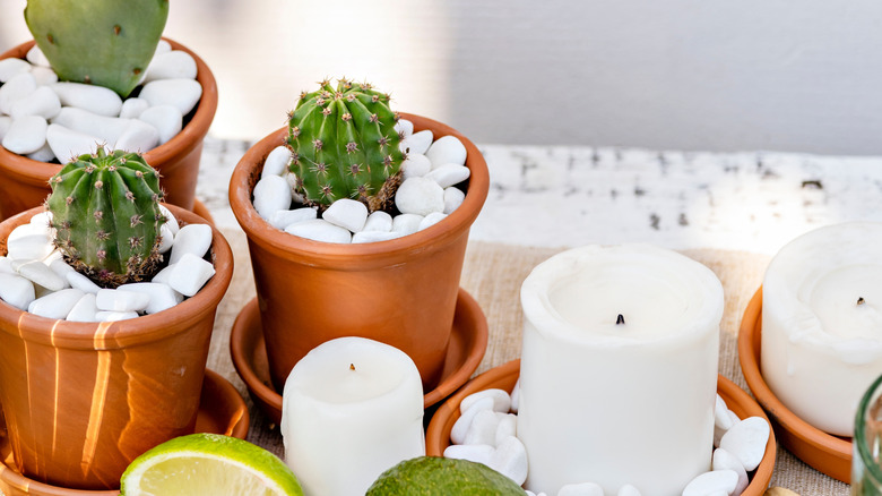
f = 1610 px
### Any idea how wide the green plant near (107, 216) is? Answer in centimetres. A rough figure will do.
about 4cm

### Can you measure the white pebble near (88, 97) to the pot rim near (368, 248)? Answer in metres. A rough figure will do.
about 0.14m

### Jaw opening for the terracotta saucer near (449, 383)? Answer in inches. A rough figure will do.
about 4in

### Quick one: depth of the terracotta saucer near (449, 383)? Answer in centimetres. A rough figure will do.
about 60cm

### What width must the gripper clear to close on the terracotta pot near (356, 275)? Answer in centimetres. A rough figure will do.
about 8cm

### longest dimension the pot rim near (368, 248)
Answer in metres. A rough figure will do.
about 0.09m

